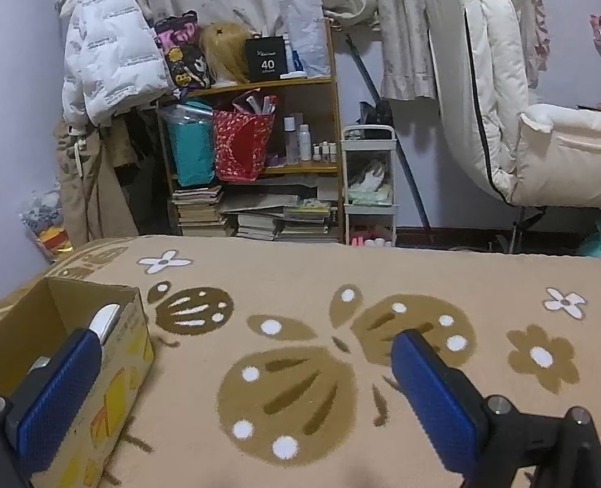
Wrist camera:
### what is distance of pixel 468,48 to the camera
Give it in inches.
27.2 inches

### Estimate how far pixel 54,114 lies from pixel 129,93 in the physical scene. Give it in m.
0.730 meters

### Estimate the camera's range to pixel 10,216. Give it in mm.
1059 millimeters

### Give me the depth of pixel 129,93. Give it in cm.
87.6 centimeters

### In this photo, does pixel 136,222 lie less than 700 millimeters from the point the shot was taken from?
Nope

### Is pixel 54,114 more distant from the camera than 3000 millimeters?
Nope

